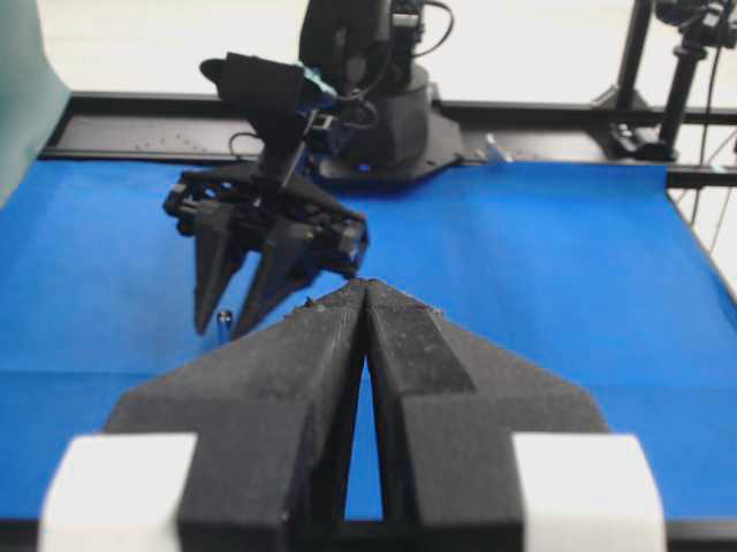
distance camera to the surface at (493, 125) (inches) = 33.8
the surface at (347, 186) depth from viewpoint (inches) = 28.0
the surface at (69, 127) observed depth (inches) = 31.8
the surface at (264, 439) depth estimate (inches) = 2.2
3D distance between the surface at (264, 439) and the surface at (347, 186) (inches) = 26.0
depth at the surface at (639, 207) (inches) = 27.6
